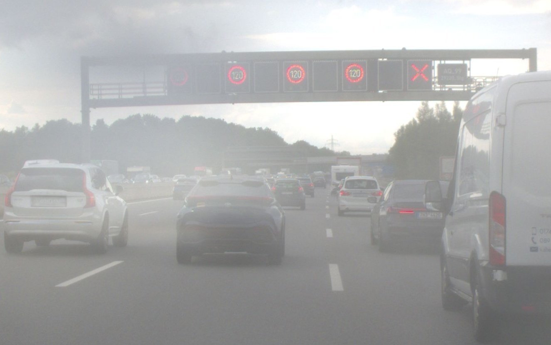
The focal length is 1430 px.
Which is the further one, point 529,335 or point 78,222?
point 78,222

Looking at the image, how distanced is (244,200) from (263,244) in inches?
30.1

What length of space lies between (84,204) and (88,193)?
0.68 ft

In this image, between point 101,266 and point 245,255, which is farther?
point 101,266

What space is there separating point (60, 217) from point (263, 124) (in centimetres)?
471

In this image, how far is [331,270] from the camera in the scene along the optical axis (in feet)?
78.2

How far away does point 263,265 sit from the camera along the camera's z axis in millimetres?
22887

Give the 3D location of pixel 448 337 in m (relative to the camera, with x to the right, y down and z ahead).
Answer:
(1.70, 1.61, 14.10)

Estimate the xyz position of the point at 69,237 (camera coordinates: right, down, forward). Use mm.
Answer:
(-3657, 1142, 25338)

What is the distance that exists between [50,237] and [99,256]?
94cm

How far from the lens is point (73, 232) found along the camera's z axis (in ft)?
83.5

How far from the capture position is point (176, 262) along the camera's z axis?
22.8m

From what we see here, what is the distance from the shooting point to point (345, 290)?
19.6m

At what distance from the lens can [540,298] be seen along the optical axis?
11.4 m

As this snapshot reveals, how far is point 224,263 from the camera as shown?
898 inches

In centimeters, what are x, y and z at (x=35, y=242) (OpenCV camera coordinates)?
(-430, 125, 2552)

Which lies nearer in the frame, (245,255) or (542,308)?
(542,308)

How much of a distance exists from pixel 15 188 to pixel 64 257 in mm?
1503

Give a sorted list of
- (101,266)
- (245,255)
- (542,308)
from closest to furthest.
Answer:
(542,308)
(245,255)
(101,266)

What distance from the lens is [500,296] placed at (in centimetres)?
1147

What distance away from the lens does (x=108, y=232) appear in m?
26.4

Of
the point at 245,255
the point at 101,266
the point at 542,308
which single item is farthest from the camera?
the point at 101,266

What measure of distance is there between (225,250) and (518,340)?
38.4ft
